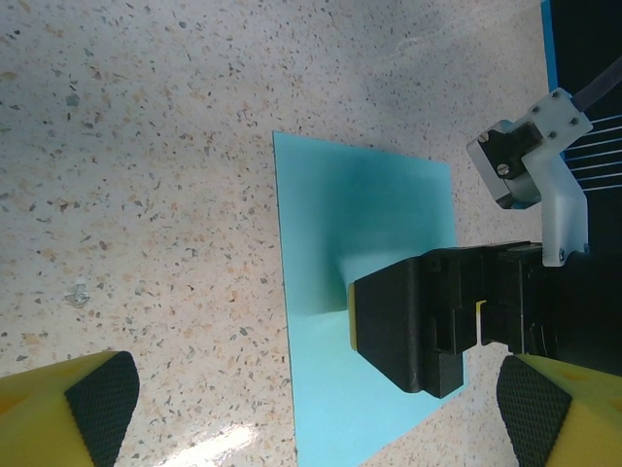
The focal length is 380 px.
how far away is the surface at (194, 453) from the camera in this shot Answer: 6.3 in
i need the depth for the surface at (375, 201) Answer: 10.2 in
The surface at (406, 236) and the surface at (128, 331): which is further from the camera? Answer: the surface at (406, 236)
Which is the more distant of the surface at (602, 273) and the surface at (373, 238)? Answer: the surface at (373, 238)
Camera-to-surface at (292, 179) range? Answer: 8.2 in
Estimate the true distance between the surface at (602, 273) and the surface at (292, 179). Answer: 5.8 in
